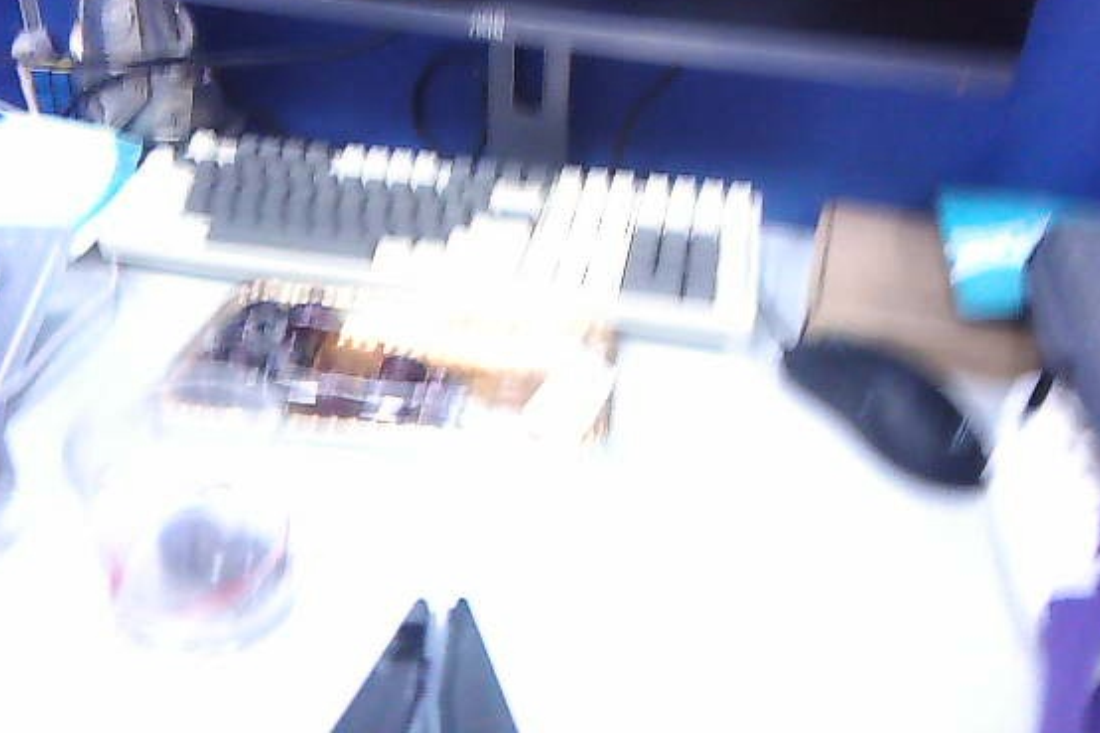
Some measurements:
Question: How much is the width of the dark mouse, in cm? Roughly is fine.
Answer: 5 cm

Question: At what distance from the camera does the dark mouse appear, in cm? Roughly is fine.
Answer: 47 cm

Question: Checking: how far is the keyboard from my camera right now, in cm? Roughly is fine.
Answer: 59 cm

Question: what length is the dark mouse
(in cm) Roughly is fine.
Answer: 11 cm

